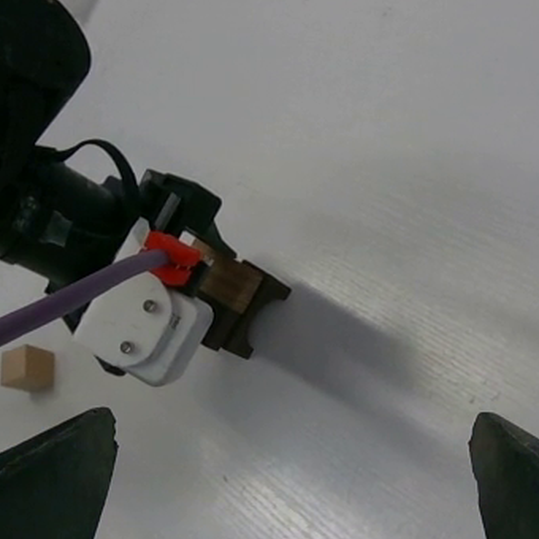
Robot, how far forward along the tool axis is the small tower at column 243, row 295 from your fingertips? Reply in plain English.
20.5 centimeters.
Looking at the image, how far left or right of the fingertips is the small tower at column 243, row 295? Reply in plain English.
I'd say 4.2 centimeters left.
